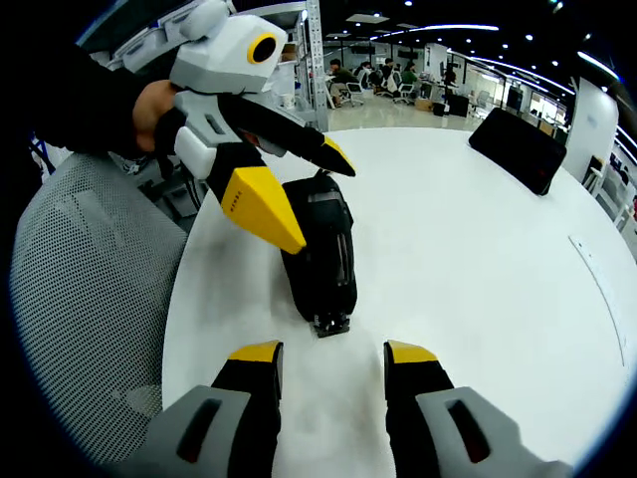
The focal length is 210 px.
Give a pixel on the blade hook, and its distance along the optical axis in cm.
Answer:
(331, 324), 14.1 cm

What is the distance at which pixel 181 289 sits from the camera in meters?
0.186

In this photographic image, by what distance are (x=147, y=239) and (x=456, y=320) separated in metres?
0.328

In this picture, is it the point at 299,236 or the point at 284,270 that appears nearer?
the point at 299,236

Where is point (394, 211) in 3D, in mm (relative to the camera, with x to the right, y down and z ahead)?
(81, -40, 239)

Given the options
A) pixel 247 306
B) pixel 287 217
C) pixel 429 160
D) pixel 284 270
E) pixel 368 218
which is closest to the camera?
pixel 287 217

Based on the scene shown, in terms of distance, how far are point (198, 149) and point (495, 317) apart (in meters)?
0.251

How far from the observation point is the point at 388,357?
9.1cm

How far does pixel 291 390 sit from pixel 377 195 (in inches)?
9.33

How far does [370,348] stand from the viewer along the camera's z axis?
0.140 metres

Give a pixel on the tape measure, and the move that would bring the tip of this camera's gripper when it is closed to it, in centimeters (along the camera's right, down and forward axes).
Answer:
(321, 248), offset (-0.6, -6.0, 0.1)

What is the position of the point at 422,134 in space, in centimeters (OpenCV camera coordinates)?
(23.9, -27.3, 43.3)

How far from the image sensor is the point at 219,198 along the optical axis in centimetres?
10.1

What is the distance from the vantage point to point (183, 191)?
3.652 ft

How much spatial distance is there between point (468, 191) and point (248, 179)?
310 mm

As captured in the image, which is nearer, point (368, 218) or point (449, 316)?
point (449, 316)

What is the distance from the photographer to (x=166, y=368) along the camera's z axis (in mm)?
126

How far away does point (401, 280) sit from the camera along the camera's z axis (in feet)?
0.580

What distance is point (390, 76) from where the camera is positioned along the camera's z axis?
11.475 ft
